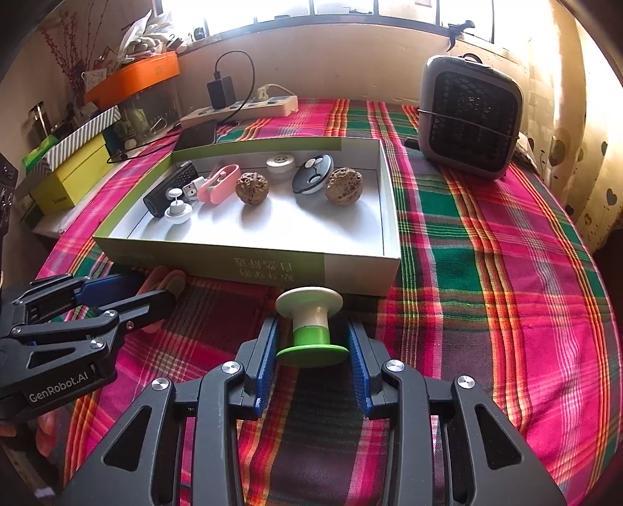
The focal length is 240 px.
Estimate the distance from the camera to the green-and-white spool near x=312, y=329. Answer in centimeters.
10.6 centimeters
Quick one: depth of the grey heater near x=469, y=117? Answer in centimeters.
16.9 centimeters
The spot at pixel x=489, y=359 is how far from the camera? Answer in centimeters.
10.2 centimeters
Need the farther of the spot at pixel x=170, y=157 and the spot at pixel x=109, y=256 from the camera.
the spot at pixel x=170, y=157
Please report the distance between the lens and the spot at pixel x=312, y=93. Answer in centimeters.
46.6 centimeters
What margin of depth does the spot at pixel x=437, y=84 have over the spot at pixel x=298, y=272? Answer in centimeters.
3.3 centimeters
Quick one: depth of the spot at pixel x=183, y=257? Answer in centimeters.
13.7 centimeters
